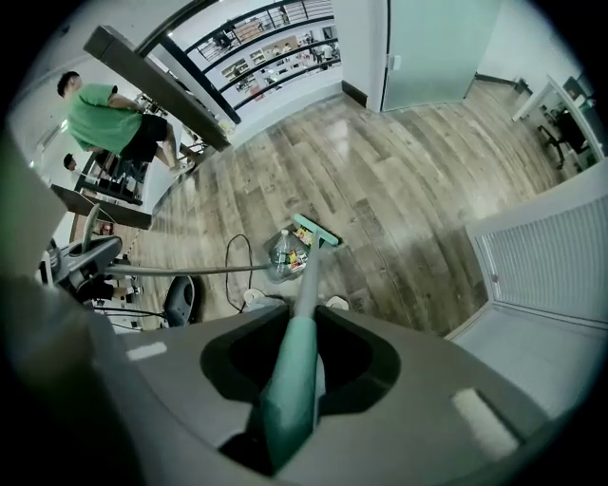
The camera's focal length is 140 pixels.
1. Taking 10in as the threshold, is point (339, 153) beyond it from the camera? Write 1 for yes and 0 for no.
1
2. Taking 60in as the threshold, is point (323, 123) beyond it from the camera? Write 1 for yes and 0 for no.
0
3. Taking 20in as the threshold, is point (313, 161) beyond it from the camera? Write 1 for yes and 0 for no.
1
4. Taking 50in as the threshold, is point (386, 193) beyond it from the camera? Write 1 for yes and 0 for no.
0
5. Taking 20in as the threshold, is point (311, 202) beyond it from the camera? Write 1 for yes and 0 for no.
1
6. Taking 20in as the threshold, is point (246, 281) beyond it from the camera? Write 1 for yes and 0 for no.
1
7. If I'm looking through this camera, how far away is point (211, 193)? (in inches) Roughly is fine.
38
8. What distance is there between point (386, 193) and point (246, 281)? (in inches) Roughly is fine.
35
